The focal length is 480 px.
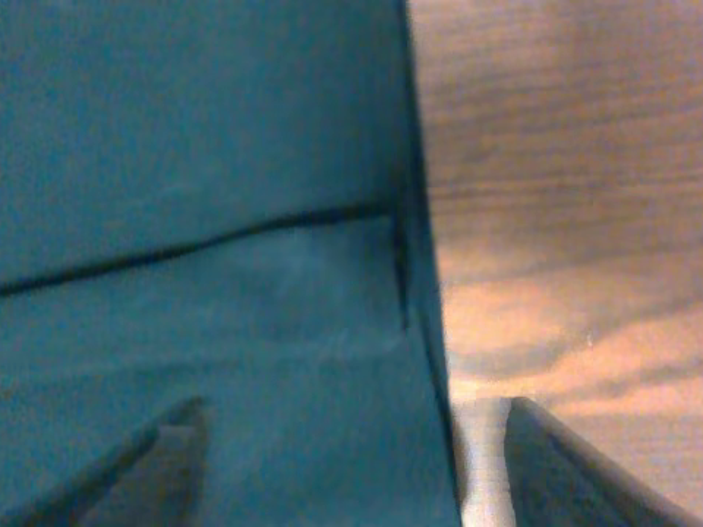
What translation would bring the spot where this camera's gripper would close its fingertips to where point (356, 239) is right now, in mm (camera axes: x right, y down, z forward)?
(2, -44, 92)

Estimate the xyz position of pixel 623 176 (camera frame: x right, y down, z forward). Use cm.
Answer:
(10.2, -3.3, 17.6)

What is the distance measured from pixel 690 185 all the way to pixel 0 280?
0.919 feet

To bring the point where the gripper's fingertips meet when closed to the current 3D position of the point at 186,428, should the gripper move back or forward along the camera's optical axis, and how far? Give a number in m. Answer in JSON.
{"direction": "back", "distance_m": 0.018}

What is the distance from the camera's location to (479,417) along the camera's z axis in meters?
0.18

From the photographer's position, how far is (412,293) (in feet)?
0.61

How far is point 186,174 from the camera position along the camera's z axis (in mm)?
194

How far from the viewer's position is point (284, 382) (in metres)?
0.19

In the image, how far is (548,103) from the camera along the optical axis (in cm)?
17.9

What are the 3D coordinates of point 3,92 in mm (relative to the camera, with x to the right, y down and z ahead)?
(-149, -73, 202)

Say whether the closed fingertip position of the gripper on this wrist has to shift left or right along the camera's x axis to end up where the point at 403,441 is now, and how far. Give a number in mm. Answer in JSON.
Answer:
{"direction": "right", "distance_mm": 20}

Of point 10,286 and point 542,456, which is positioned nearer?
point 542,456

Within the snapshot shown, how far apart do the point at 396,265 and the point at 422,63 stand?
7.9 cm

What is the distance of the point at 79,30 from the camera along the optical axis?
198mm

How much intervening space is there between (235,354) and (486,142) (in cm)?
13.0

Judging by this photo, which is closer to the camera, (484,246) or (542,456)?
(542,456)

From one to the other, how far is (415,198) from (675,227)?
0.318ft

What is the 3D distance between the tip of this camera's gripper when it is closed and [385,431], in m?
0.10

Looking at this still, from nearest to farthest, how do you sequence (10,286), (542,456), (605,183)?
(542,456)
(605,183)
(10,286)

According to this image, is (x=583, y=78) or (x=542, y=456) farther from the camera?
(x=583, y=78)

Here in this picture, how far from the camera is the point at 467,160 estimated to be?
0.18 metres

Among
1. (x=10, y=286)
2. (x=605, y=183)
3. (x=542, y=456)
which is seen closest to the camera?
(x=542, y=456)

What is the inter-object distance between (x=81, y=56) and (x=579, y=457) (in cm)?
22.8

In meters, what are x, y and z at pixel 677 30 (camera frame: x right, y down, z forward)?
(0.121, -0.087, 0.174)

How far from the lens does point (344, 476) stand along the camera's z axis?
188 millimetres

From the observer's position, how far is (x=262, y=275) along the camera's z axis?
191 millimetres

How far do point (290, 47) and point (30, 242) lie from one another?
0.450 ft
